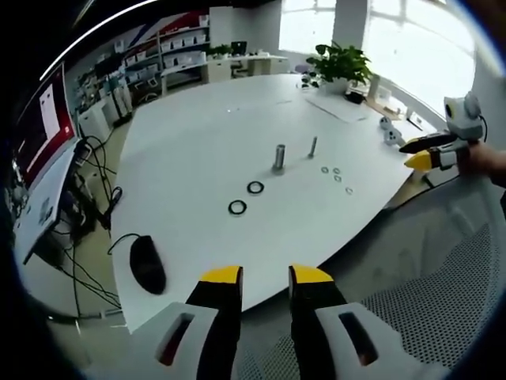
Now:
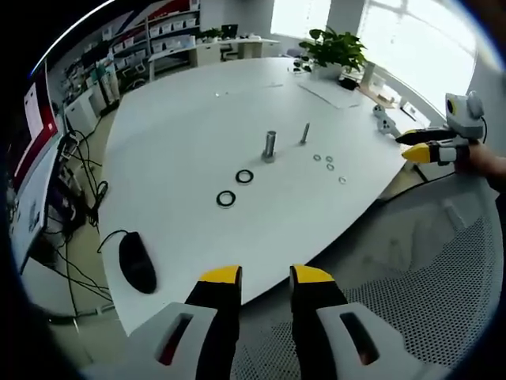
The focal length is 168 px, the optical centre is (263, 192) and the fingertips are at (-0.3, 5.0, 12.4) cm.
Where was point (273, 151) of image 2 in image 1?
[282, 164]
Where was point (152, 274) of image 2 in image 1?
[161, 275]
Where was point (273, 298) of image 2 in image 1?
[279, 304]
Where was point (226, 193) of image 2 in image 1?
[237, 203]
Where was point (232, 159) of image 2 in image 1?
[243, 171]
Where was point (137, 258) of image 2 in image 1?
[148, 260]
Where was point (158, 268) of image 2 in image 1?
[168, 270]
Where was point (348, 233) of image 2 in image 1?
[355, 242]
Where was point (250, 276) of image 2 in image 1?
[256, 281]
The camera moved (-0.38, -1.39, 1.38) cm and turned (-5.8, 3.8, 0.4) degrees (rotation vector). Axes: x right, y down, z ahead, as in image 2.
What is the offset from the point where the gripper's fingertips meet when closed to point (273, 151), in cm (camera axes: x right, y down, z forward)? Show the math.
Match in image 1: (282, 164)
Lens distortion: small
Corrected for the turn = (282, 164) rotated by (5.8, -3.8, -0.4) degrees = (271, 146)
Parallax in y = 146 - 151 = -5 px, too small to triangulate
Depth: about 34.2 cm
Right of the camera: about 2.0 cm
Down from the camera: about -8.5 cm
From the fingertips = (right, down, depth) - fingertips = (2.0, -8.5, 34.2) - (-0.3, 5.0, 12.4) = (2.3, -13.5, 21.8) cm
Would closing now pinch that exact spot? no
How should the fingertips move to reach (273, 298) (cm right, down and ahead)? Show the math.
Match in image 1: (279, 304)
Lens distortion: too large to triangulate
Depth: about 21.6 cm
Right of the camera: about 1.6 cm
Down from the camera: about 15.8 cm
From the fingertips = (right, down, depth) - fingertips = (1.6, 15.8, 21.6) - (-0.3, 5.0, 12.4) = (1.9, 10.8, 9.2) cm
Would closing now pinch that exact spot? no
